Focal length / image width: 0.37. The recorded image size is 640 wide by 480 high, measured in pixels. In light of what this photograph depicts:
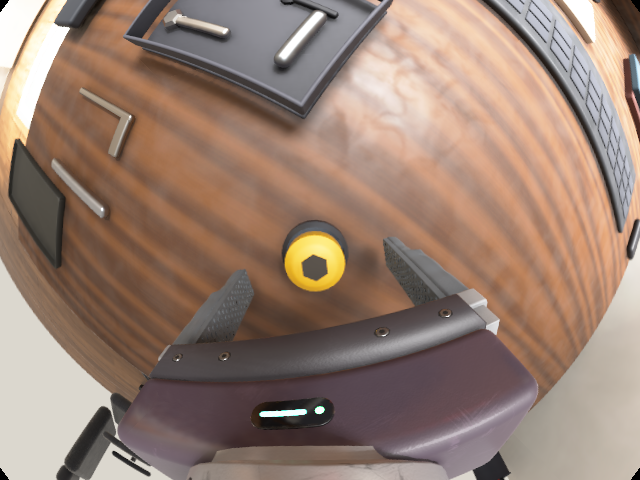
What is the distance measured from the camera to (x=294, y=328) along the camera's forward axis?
0.791ft

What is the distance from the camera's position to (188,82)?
17.0cm

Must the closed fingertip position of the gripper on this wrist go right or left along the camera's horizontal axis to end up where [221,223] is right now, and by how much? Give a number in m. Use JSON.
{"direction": "left", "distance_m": 0.089}

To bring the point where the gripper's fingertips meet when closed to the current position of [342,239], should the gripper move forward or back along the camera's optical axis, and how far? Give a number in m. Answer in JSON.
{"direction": "forward", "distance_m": 0.020}

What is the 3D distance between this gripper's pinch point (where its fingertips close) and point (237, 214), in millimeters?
88

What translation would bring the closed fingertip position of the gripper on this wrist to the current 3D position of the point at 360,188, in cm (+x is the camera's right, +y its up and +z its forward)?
(3.9, 6.7, 1.8)

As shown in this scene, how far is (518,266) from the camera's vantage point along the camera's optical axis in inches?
8.98

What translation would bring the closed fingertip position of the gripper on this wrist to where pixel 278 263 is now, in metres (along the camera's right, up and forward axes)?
(-0.036, 0.000, 0.036)

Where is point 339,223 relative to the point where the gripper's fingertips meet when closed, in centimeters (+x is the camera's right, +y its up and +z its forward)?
(2.1, 3.7, 2.7)

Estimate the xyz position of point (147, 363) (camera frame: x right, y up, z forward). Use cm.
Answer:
(-27.0, -19.3, 26.5)

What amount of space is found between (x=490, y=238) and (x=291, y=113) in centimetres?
24.3

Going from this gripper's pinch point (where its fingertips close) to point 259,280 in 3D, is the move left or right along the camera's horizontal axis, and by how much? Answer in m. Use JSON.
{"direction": "left", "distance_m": 0.056}

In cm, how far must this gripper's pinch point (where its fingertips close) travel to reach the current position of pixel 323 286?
1.7

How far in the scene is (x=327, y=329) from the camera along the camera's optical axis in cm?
7.2

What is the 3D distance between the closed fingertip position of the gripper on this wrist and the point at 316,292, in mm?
54

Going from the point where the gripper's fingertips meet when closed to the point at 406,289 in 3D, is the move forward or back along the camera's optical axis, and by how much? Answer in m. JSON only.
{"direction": "back", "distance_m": 0.049}

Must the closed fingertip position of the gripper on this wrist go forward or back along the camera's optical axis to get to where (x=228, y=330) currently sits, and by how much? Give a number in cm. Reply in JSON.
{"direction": "back", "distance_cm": 5.7}

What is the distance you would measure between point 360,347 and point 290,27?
0.25m

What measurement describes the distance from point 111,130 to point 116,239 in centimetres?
13.0

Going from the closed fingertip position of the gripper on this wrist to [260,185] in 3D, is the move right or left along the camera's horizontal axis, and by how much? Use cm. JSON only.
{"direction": "left", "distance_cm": 4.9}
